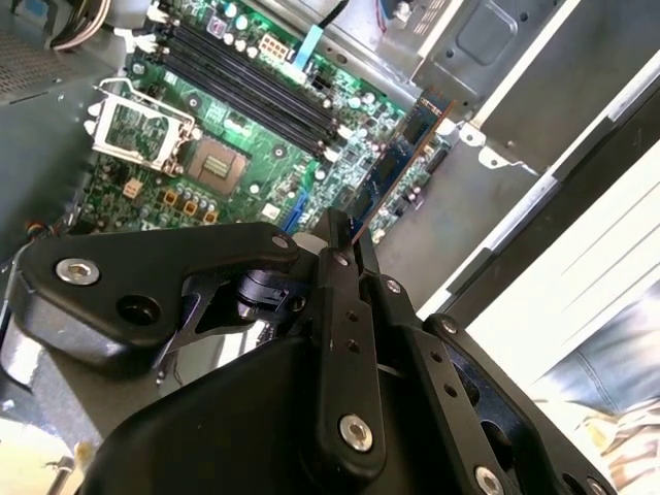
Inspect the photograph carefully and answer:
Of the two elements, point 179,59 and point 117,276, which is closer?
point 117,276

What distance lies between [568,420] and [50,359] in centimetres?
90.8

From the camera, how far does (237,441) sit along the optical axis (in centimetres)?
6.1

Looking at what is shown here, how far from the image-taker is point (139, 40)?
0.276 meters

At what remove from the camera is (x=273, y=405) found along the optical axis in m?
0.069

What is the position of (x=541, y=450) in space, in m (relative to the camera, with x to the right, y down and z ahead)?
(0.043, 0.041, 0.082)

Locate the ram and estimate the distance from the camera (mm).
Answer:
[398, 165], 135 mm

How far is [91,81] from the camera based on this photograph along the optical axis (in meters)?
0.276

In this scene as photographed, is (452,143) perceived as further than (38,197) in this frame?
Yes

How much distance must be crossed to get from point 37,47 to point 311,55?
18.4cm

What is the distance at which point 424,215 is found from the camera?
33.2cm

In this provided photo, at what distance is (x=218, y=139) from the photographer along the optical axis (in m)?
0.326

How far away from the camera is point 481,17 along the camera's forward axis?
0.299 metres

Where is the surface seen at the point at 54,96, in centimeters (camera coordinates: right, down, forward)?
(-16.2, -8.9, 23.8)

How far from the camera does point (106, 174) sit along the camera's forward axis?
341mm

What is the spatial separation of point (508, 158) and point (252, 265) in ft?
0.498

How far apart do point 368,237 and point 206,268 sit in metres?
0.071

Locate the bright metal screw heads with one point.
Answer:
(356, 433)

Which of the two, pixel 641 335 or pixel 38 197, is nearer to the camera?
pixel 38 197
